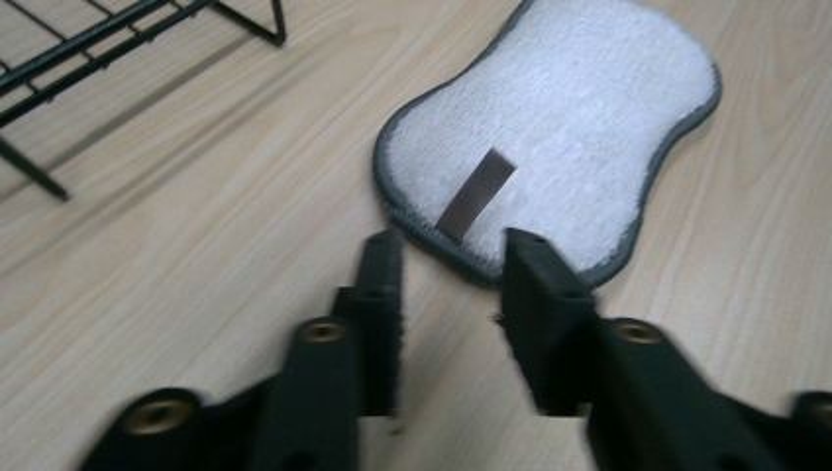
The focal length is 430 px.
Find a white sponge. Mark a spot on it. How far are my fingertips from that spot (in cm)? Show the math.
Where the fingertips would meet: pixel (452, 264), depth ≈ 11.4 cm
White sponge: pixel (591, 85), depth ≈ 17.0 cm
Ahead = object depth - fingertip depth = 17.0 - 11.4 = 5.6 cm
Right of the fingertips ≈ 6.1 cm
Down from the fingertips ≈ -6.8 cm
Distance = √(ahead² + right² + down²) = √(5.6² + 6.1² + (-6.8)²) = 10.7 cm
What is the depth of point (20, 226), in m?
0.14
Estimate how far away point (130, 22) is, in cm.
13.0
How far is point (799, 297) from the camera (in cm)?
15.3
